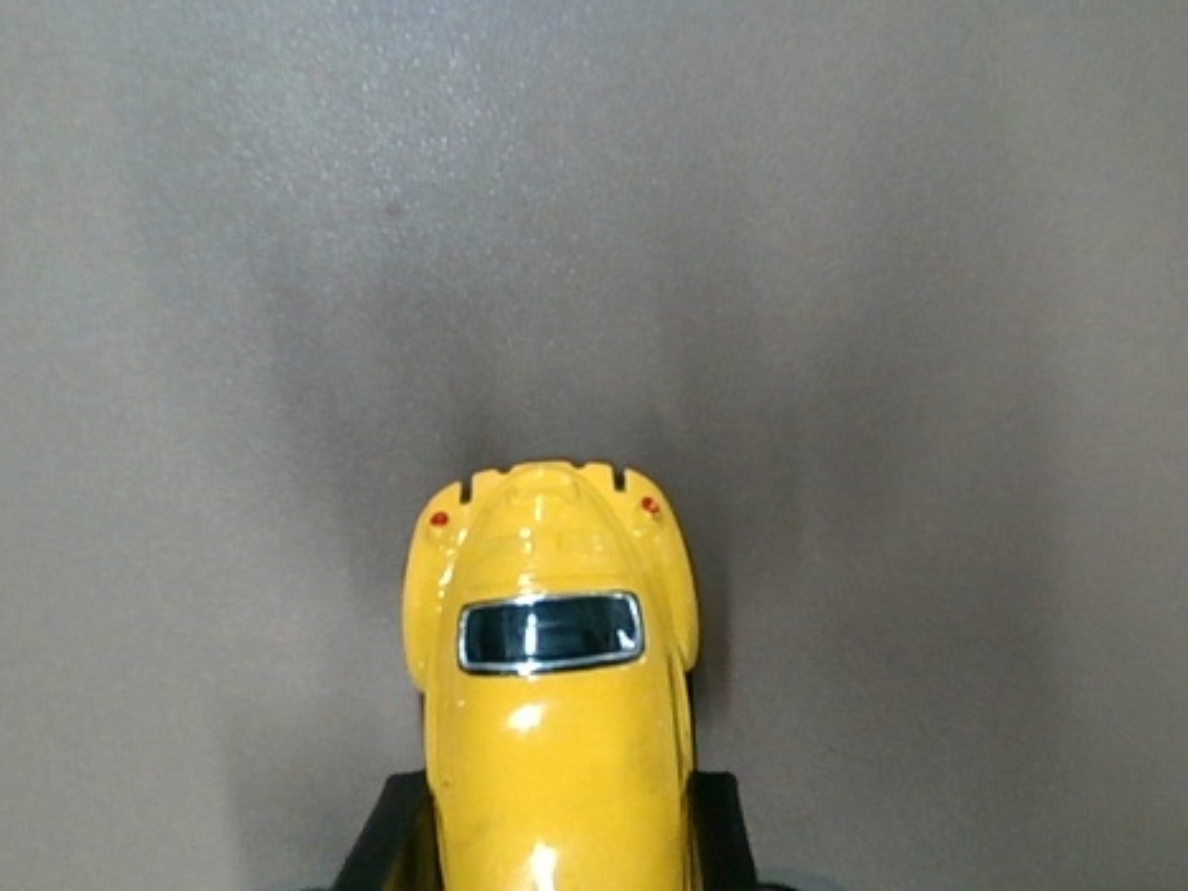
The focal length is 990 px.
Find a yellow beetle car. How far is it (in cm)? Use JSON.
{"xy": [552, 633], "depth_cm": 13.9}
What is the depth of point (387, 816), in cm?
14.4
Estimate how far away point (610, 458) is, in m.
0.17
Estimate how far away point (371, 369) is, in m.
0.16
